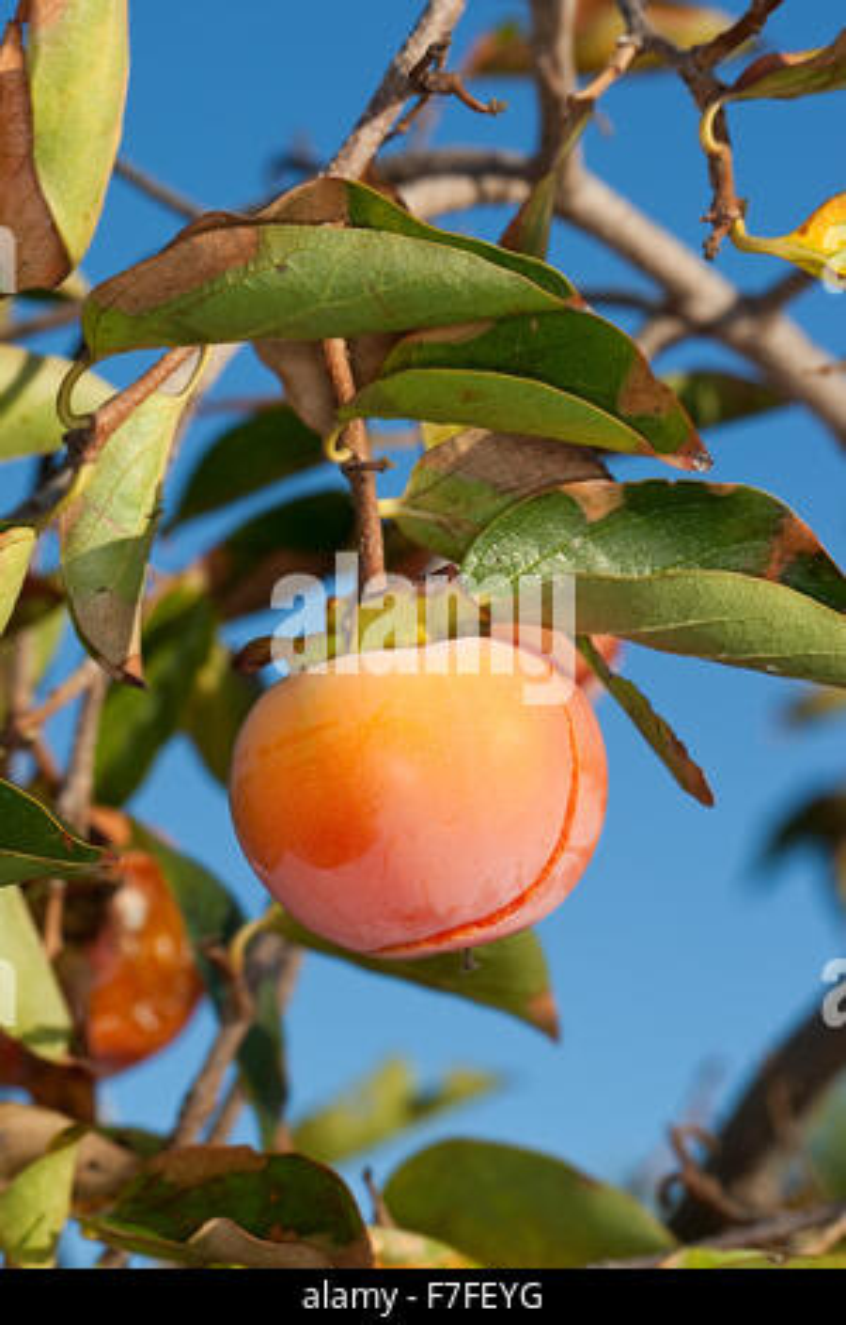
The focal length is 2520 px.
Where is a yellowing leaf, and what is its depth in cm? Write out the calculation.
Location: (119, 531)
Edges: (94, 655), (179, 370)
Apparent size = sqrt((179 - 94)**2 + (655 - 370)**2) = 297 px
Real size ~ 5.8 cm
Distance from the camera = focal length * real size / apparent size = 2520 * 5.8 / 297 = 49.2 cm
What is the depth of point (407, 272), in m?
0.451
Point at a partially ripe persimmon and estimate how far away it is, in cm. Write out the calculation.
Location: (421, 796)
Edges: (235, 818), (604, 773)
Apparent size = sqrt((604 - 235)**2 + (818 - 773)**2) = 372 px
Real size ~ 7.2 cm
Distance from the camera = focal length * real size / apparent size = 2520 * 7.2 / 372 = 48.8 cm
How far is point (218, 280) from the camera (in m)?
0.456
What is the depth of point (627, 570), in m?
0.485
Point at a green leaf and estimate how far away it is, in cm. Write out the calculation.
Location: (314, 277)
Edges: (88, 300), (562, 277)
Apparent size = sqrt((562 - 88)**2 + (300 - 277)**2) = 475 px
Real size ~ 8.5 cm
Distance from the camera = focal length * real size / apparent size = 2520 * 8.5 / 475 = 45.1 cm
